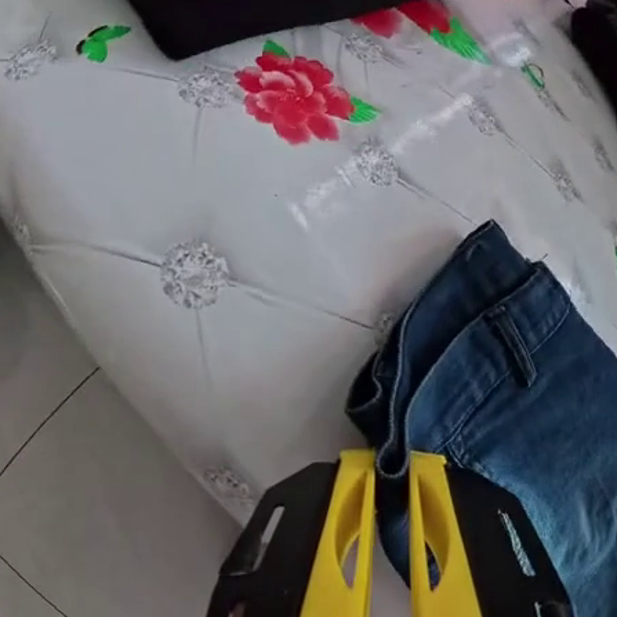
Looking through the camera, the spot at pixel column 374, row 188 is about 23 cm away.
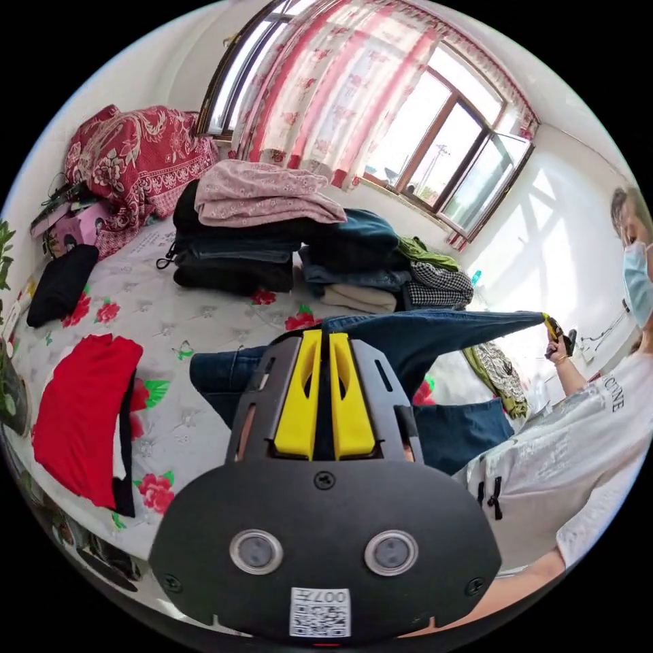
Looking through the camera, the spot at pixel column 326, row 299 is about 57 cm away.
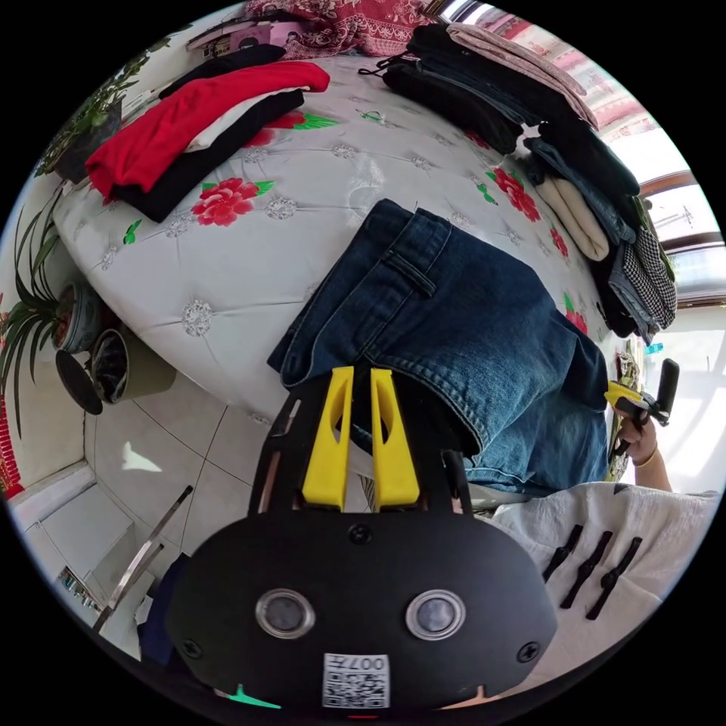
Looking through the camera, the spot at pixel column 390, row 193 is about 19 cm away.
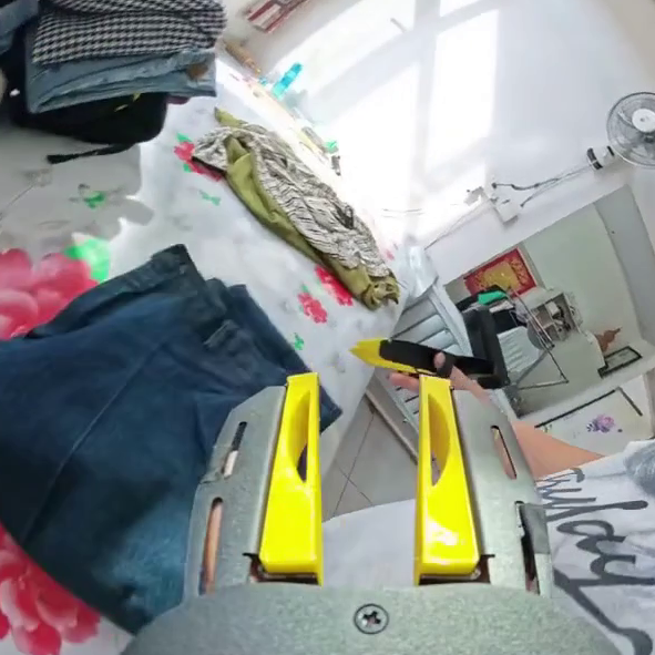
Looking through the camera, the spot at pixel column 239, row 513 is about 7 cm away.
